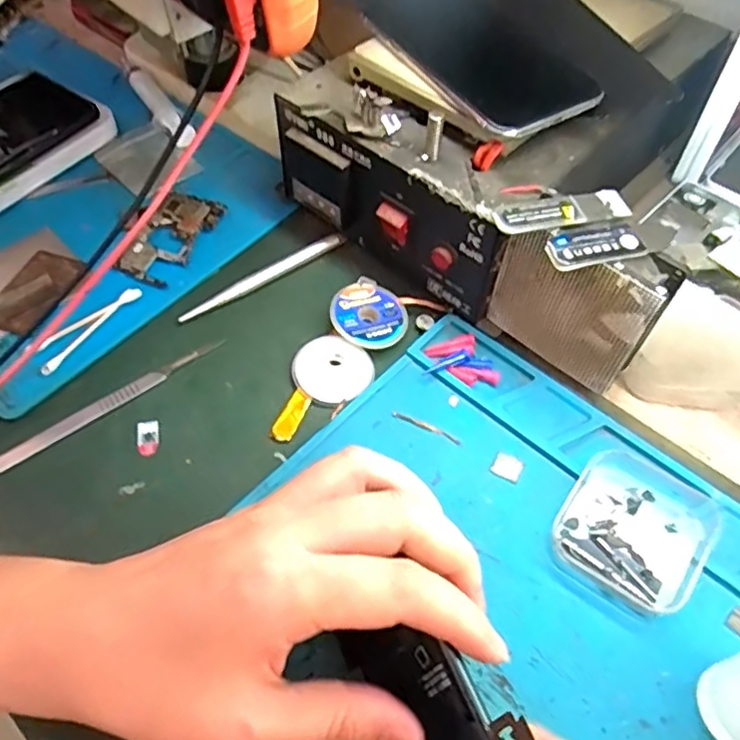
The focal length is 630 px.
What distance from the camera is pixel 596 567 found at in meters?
0.292

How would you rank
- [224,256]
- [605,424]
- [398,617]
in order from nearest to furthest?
[398,617] → [605,424] → [224,256]

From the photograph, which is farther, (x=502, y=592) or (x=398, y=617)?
(x=502, y=592)

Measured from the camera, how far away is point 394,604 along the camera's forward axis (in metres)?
0.196

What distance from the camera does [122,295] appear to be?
0.380m

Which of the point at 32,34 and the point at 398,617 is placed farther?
the point at 32,34

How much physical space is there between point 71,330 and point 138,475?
103 millimetres

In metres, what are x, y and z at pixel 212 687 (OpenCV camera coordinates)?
(-0.049, 0.099, 0.195)

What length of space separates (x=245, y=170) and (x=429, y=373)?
0.216m

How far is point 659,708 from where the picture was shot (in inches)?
10.28

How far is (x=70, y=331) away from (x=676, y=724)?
359mm

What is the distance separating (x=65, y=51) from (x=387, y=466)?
1.742 feet

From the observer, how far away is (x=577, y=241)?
288 millimetres

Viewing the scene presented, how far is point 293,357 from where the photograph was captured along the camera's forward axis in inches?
14.12

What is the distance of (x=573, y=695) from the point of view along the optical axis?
0.264 m

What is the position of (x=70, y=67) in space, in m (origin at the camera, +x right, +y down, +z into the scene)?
(-0.268, -0.271, 0.562)

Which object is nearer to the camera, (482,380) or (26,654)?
(26,654)

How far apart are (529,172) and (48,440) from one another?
11.41 inches

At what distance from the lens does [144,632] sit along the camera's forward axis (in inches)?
7.63

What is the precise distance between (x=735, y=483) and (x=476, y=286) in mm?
169

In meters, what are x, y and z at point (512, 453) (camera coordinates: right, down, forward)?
(0.074, 0.044, 0.329)

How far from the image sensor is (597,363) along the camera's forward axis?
0.342 meters

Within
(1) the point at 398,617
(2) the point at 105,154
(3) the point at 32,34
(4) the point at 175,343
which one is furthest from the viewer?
(3) the point at 32,34
